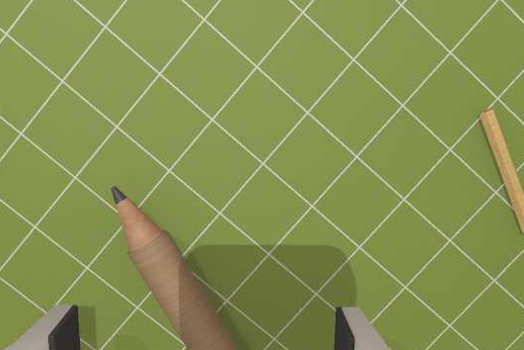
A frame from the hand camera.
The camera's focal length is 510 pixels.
Would the jaws have to travel up or down in the wrist-cam image to be aimed directly at the driver bit? up
How far is the driver bit laterally from where the fingertips are? I need it in cm. Count left as positive. -8.6
how far is the marker off the gripper centerline, left or right? I need it in cm. Use signs: + is left. 0.3
How far ahead of the fingertips, along the gripper's axis, is the driver bit? I need it in cm. 1.7
